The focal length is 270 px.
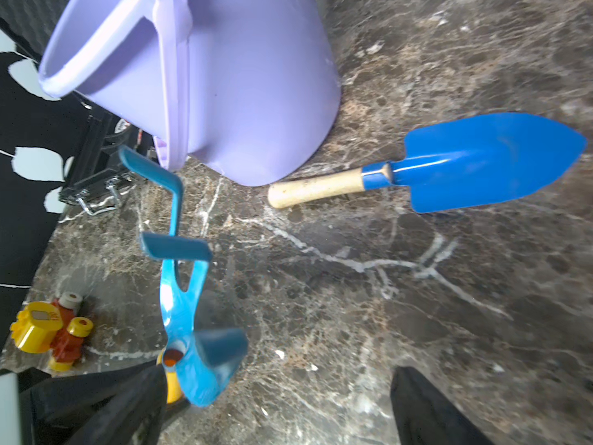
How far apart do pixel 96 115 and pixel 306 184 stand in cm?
58.3

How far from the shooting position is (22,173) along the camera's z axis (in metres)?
0.539

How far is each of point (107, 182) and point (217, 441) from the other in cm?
38.0

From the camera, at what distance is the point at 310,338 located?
213 mm

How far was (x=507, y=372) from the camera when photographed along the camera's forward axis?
157mm

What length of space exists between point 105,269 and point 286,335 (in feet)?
1.081

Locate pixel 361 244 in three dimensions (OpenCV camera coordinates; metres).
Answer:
(0.049, 0.016, 0.218)

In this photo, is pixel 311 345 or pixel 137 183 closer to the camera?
pixel 311 345

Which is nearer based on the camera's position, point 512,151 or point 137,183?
point 512,151

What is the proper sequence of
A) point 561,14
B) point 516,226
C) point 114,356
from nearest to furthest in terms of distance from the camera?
1. point 516,226
2. point 561,14
3. point 114,356

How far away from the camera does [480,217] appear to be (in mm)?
187

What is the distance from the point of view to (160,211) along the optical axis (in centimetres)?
37.1

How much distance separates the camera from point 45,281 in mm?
488

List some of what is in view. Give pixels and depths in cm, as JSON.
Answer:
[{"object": "yellow-and-red toy vehicle", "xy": [53, 334], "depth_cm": 33.2}, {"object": "blue trowel", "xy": [482, 160], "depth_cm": 18.9}]

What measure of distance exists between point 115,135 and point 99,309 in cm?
30.3

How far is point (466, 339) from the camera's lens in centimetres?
17.0

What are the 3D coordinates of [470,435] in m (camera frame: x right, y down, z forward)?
(0.040, 0.046, 0.068)

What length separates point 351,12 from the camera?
311 mm
